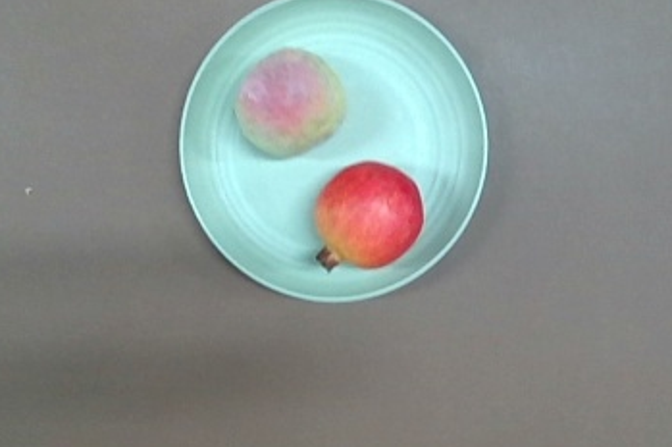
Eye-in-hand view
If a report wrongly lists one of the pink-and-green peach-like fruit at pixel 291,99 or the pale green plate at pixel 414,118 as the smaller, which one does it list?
The pale green plate.
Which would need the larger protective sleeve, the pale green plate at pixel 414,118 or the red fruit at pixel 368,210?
The pale green plate.
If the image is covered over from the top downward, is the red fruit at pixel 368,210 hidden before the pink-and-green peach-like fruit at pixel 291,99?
No.
